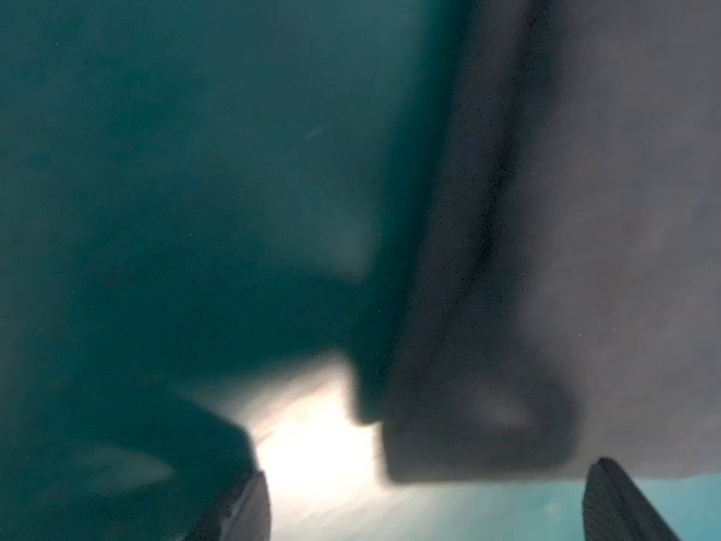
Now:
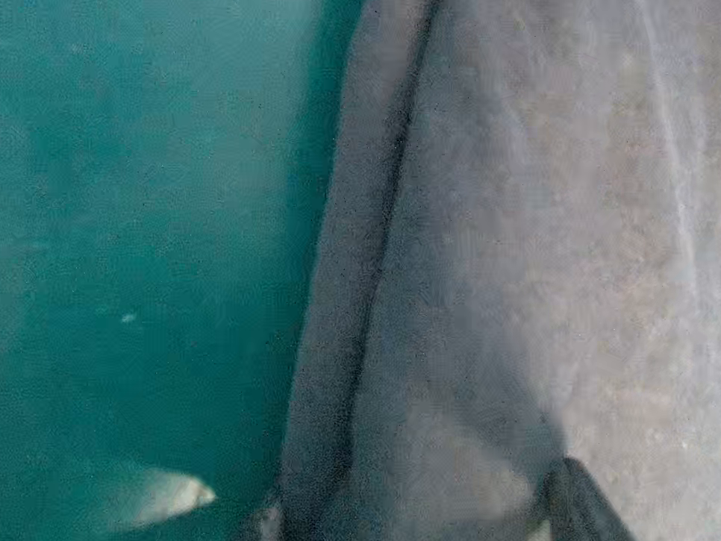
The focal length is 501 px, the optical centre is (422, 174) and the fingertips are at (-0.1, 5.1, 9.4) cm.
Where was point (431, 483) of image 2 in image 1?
[568, 268]
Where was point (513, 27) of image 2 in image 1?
out of view
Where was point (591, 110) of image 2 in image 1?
out of view
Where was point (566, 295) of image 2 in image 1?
[689, 122]
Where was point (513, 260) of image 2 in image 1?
[644, 76]
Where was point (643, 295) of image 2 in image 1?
out of view
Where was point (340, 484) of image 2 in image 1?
[480, 276]
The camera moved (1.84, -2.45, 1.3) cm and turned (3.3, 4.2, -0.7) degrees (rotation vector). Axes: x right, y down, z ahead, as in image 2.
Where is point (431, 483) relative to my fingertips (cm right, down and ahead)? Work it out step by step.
In image 1: (568, 268)
Lens distortion: small
With the camera's turn undone = (568, 268) rotated by (-3.3, -4.2, 0.7) degrees = (529, 298)
Shift in y = 298 - 483 = -185 px
Pixels from centre = 298 - 174 = 124 px
Depth = (focal length * move down - pixels from centre * move ahead) / shift = (501 * (-2.45) - 124 * 1.3) / (-185) = (-1227.45 - 161.2) / (-185) = -1388.65 / (-185) = 7.5 cm
Right of the camera ≈ 0.1 cm
Down from the camera ≈ 4.3 cm
From the fingertips = (right, down, depth) - fingertips = (0.1, 4.3, 7.5) - (-0.1, 5.1, 9.4) = (0.2, -0.8, -1.9) cm
Between the fingers? maybe
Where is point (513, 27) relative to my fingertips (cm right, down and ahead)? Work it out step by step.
In image 1: out of view, so can't triangulate
Depth ≈ 7.8 cm
Right of the camera ≈ 1.4 cm
Down from the camera ≈ -2.1 cm
From the fingertips = (right, down, depth) - fingertips = (1.4, -2.1, 7.8) - (-0.1, 5.1, 9.4) = (1.5, -7.2, -1.6) cm
Between the fingers? no
